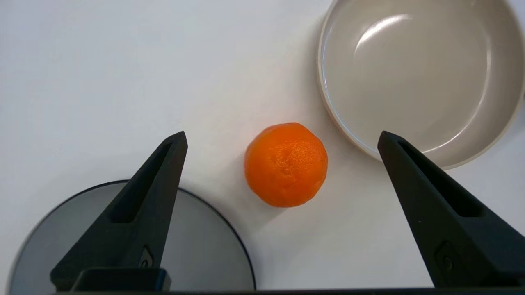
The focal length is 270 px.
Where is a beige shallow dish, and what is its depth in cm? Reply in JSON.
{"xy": [420, 57], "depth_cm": 28.0}
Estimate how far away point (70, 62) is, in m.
0.257
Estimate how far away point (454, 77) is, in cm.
28.2
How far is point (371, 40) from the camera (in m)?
0.275
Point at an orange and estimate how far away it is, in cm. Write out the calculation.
Pixel: (285, 156)
Opposite edges: (255, 137), (316, 192)
Apparent span = sqrt((316 - 255)**2 + (192 - 137)**2) = 82 px
Actual span ~ 6.6 cm
Distance from the camera = focal length * actual span / apparent span = 270 * 6.6 / 82 = 21.7 cm
